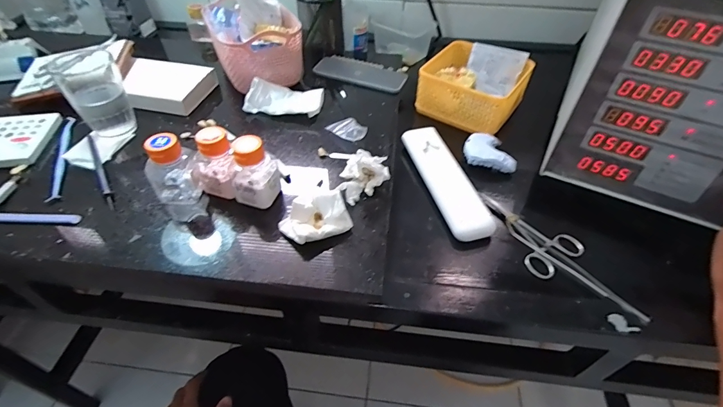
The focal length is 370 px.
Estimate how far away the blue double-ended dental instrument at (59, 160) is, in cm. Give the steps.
Edge pixels: (72, 117), (52, 201)
Physical size ≈ 10.6 cm
Size in pixels = √((72 - 52)² + (201 - 117)²) = 86 px
Depth = focal length × physical size / size in pixels = 370 × 10.6 / 86 = 45.6 cm
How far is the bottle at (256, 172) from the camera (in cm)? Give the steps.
Edge pixels: (255, 135), (258, 208)
Physical size ≈ 7.6 cm
Size in pixels = √((258 - 255)² + (208 - 135)²) = 73 px
Depth = focal length × physical size / size in pixels = 370 × 7.6 / 73 = 38.5 cm
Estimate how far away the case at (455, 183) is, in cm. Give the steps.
Edge pixels: (410, 130), (481, 239)
Physical size ≈ 15.8 cm
Size in pixels = √((481 - 410)² + (239 - 130)²) = 130 px
Depth = focal length × physical size / size in pixels = 370 × 15.8 / 130 = 45.0 cm
